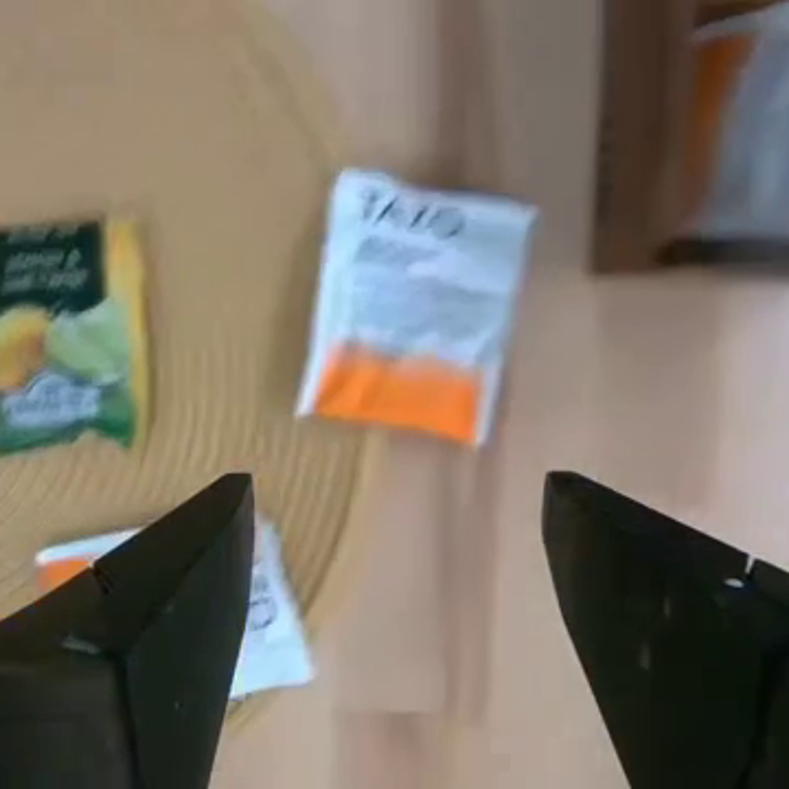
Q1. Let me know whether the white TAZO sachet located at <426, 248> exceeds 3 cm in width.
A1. Yes

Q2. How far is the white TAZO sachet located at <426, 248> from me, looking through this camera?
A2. Around 0.233 m

